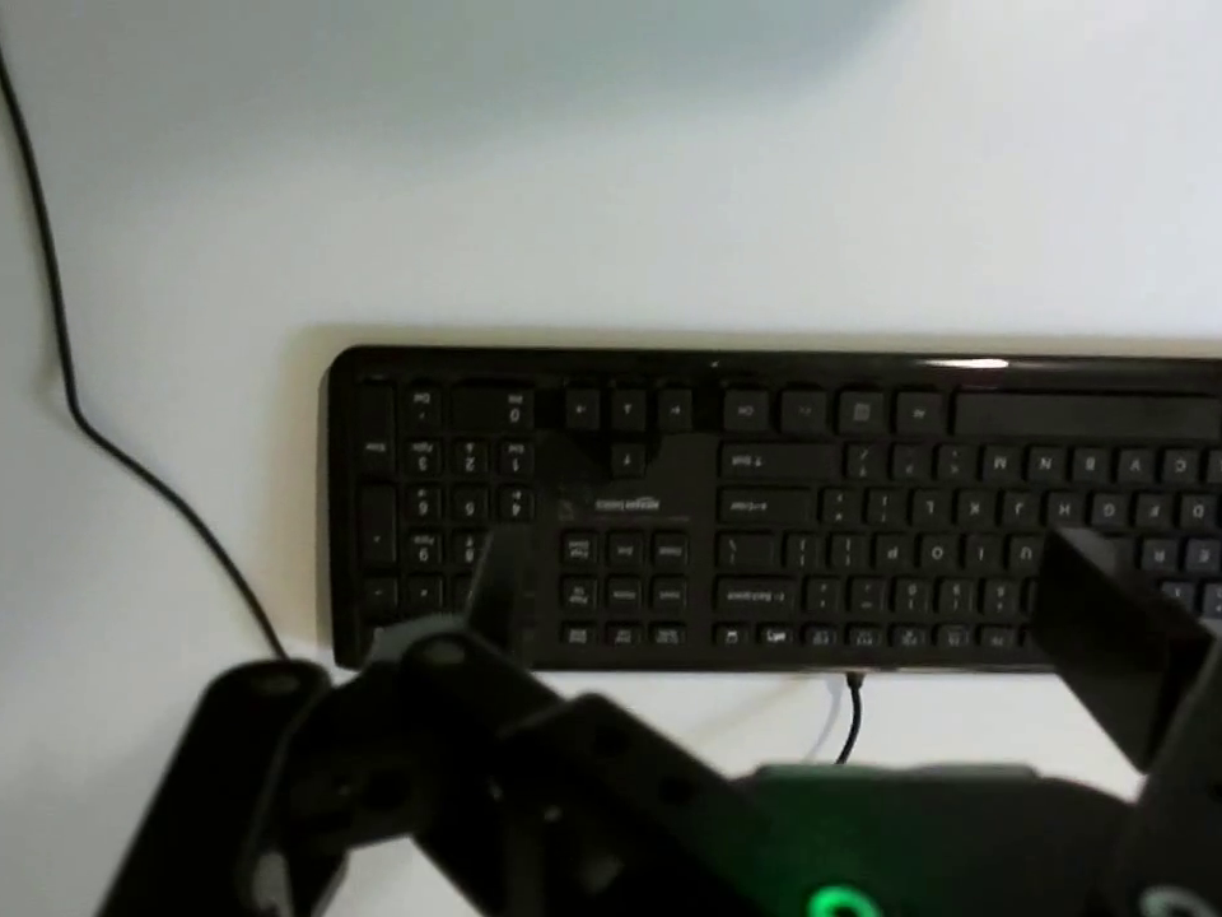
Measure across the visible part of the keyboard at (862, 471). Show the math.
Real span ≈ 13.3 cm
Edges: (860, 666), (864, 354)
Span in the image = √((864 - 860)² + (666 - 354)²) = 312 px
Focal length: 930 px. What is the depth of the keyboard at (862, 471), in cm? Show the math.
Distance from the camera = focal length × real span / span in the image = 930 × 13.3 / 312 = 39.6 cm
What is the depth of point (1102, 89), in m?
0.373
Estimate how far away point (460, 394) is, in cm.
37.7
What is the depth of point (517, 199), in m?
0.378
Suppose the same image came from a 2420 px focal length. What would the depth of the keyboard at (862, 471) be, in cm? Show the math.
Distance from the camera = focal length × real span / span in the image = 2420 × 13.3 / 312 = 103.2 cm
